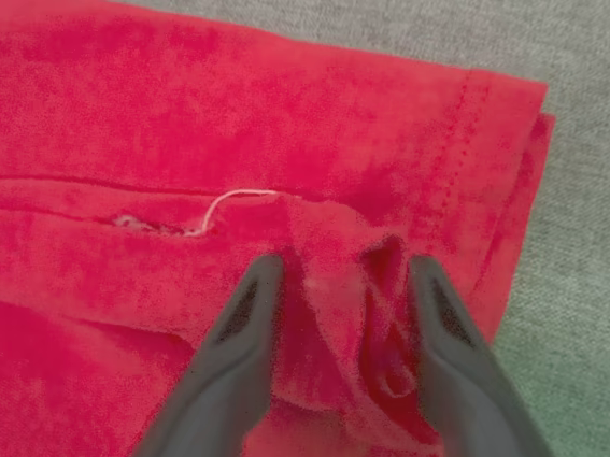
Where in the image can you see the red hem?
(350, 318)

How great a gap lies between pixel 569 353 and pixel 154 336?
9.1 cm

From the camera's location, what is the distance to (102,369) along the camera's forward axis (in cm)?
12.1

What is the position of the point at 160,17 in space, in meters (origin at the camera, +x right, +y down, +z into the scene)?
(-0.035, -0.051, 0.127)

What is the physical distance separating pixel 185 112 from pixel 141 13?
2.9 cm

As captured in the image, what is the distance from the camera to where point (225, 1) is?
14.7 centimetres

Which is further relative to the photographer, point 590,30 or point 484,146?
point 590,30

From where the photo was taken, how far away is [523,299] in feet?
0.395

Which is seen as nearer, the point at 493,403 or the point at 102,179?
the point at 493,403

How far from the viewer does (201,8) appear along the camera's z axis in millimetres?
147

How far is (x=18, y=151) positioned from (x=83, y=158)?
16 mm

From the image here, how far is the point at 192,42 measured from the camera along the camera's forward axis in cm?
12.5

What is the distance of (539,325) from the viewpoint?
11.9 centimetres

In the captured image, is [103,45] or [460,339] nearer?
[460,339]

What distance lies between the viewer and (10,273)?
0.395 feet

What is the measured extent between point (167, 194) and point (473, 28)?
0.293ft

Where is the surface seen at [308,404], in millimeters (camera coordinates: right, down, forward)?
(1, 34, 105)

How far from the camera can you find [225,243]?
0.367ft
